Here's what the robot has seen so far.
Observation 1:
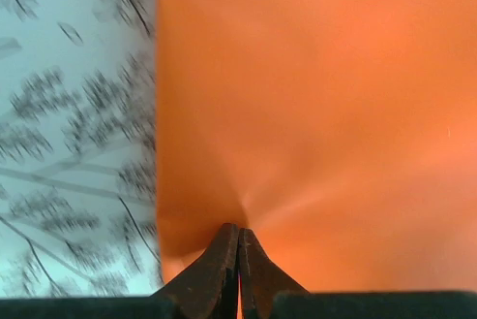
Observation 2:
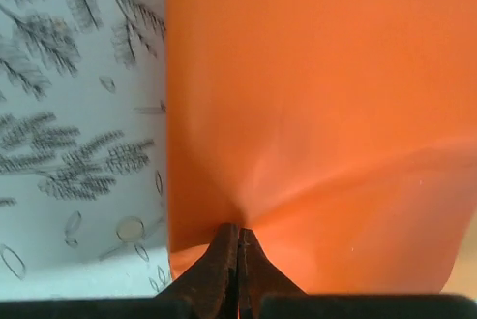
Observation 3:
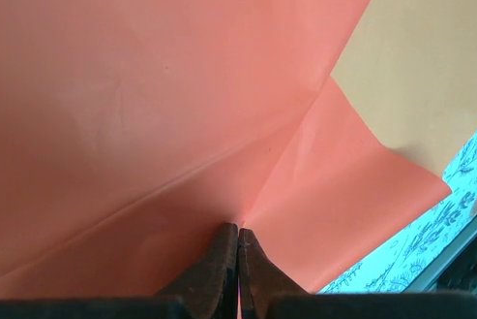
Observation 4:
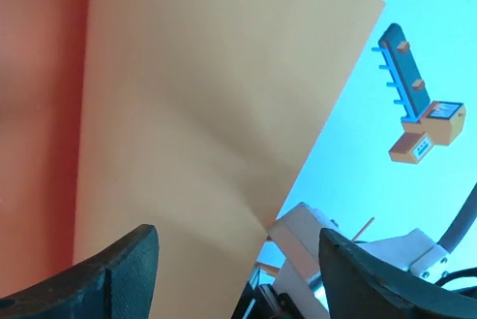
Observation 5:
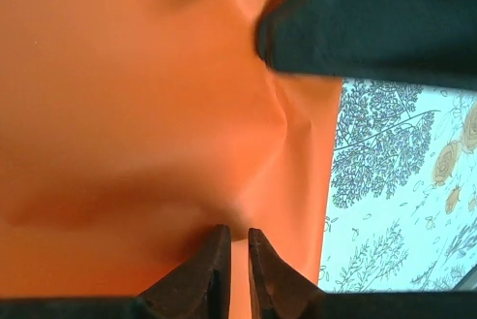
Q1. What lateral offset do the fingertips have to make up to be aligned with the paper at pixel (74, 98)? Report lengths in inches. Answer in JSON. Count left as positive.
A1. {"left_in": 1.8}

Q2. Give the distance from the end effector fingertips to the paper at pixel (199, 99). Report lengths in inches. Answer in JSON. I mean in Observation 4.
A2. {"result_in": 2.5}

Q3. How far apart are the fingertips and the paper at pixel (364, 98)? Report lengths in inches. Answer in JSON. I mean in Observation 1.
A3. {"result_in": 3.1}

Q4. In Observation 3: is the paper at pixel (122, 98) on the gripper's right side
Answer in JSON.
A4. {"result": false}

